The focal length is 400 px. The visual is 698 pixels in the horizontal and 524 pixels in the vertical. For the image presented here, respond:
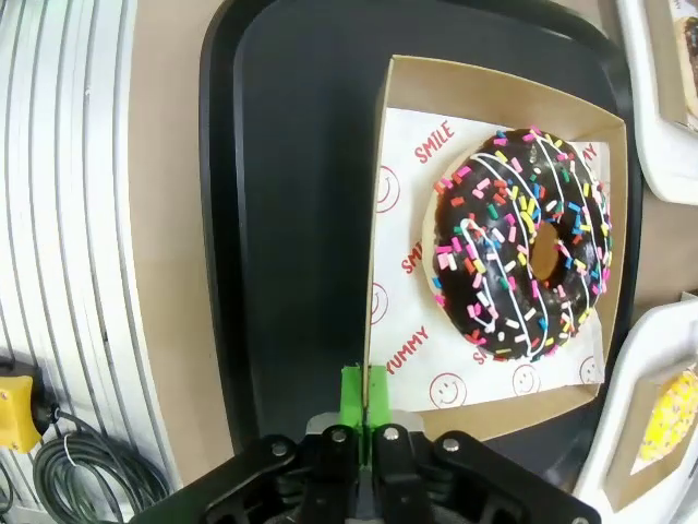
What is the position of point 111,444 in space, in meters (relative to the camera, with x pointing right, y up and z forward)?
(-0.245, -0.180, 0.326)

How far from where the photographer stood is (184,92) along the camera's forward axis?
0.161 metres

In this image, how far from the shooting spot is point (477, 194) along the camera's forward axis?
125 mm

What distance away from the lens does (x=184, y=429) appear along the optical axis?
0.192 metres

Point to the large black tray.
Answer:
[296, 218]

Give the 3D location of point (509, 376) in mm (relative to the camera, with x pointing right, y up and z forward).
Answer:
(75, -50, 170)

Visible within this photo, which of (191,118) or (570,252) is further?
(191,118)

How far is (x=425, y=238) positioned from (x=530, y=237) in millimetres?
38

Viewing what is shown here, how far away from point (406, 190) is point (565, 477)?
281 mm

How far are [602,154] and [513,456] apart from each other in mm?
209

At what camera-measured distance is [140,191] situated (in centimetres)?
16.6

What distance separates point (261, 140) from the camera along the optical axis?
174 millimetres

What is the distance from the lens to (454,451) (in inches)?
3.77

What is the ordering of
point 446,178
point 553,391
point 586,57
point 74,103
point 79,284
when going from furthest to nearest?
point 79,284 > point 74,103 > point 586,57 > point 553,391 > point 446,178

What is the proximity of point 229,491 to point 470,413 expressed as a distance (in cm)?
11.8

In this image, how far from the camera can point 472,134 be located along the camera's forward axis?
0.500 ft

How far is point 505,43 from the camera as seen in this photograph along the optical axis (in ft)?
0.611

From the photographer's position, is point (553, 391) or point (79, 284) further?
point (79, 284)
